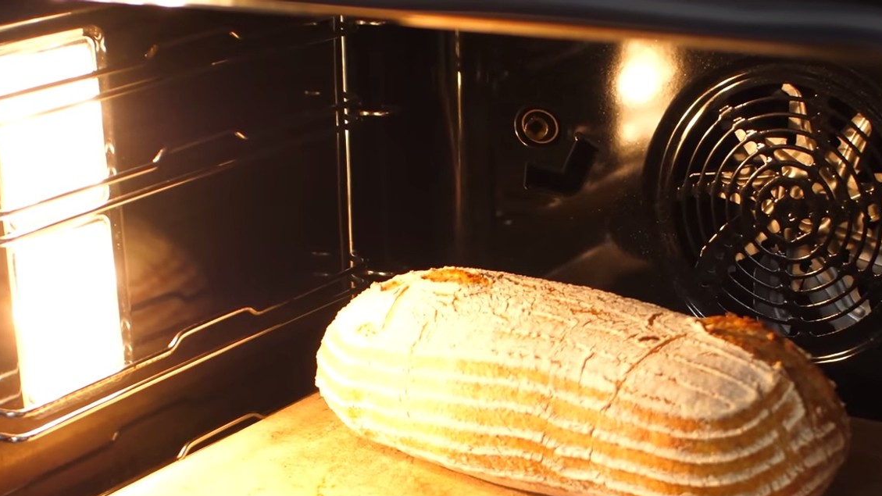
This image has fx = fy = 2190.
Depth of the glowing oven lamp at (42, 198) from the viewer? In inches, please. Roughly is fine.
Approximately 48 in.
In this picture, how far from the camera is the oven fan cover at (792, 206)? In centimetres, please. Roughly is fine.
Approximately 126 cm.
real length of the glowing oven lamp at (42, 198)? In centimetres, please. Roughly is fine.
Approximately 20 cm.
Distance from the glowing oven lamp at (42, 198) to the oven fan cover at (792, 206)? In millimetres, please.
Approximately 426 mm.
